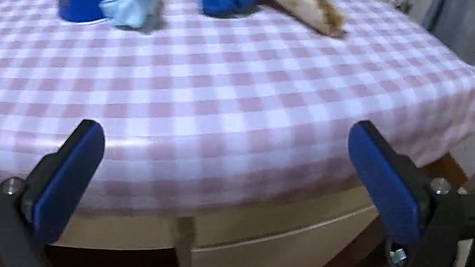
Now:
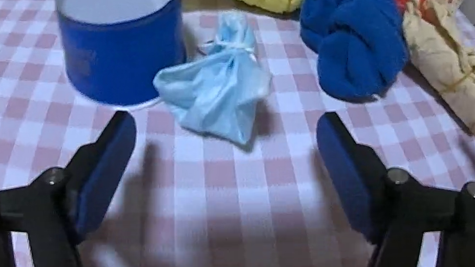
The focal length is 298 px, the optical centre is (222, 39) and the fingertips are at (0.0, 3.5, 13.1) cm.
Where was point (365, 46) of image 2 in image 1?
out of view
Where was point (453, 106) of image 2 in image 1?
[302, 16]
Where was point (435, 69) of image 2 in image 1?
out of view
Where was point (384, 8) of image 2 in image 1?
out of view
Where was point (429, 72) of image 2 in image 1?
out of view
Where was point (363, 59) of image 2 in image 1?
out of view
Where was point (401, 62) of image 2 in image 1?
out of view
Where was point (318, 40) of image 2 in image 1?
out of view
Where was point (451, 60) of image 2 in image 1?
out of view
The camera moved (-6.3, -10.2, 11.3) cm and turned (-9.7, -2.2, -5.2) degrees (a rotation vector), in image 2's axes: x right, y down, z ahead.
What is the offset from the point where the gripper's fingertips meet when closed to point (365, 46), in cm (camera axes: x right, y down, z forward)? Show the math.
Same point in image 1: out of view, so can't triangulate
Estimated depth ≈ 16.6 cm
Right of the camera ≈ 8.7 cm
Down from the camera ≈ 0.5 cm
Offset = (right, down, depth) − fingertips = (8.7, 0.5, 16.6) − (0.0, 3.5, 13.1) = (8.7, -3.0, 3.5) cm
Would closing now pinch that exact spot? no
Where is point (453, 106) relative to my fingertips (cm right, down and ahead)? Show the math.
Same point in image 1: (302, 16)
Lens distortion: too large to triangulate
Estimated depth ≈ 15.3 cm
Right of the camera ≈ 15.7 cm
Down from the camera ≈ 4.5 cm
Offset = (right, down, depth) − fingertips = (15.7, 4.5, 15.3) − (0.0, 3.5, 13.1) = (15.7, 1.0, 2.2) cm
Would closing now pinch that exact spot? no
